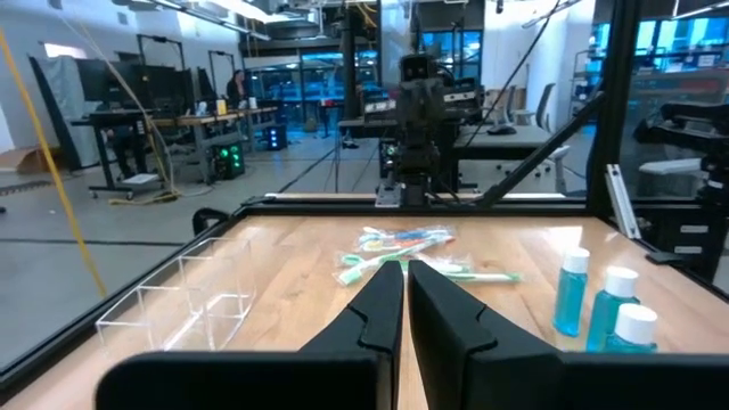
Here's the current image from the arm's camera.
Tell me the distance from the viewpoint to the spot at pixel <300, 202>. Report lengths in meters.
0.83m
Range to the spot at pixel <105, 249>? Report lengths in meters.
2.67m
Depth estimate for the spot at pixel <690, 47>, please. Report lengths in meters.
3.69m
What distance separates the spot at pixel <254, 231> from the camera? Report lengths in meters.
0.70m
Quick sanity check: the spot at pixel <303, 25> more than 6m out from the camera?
no
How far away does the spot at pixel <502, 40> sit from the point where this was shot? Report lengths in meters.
3.58m
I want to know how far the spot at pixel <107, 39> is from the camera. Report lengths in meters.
4.33m
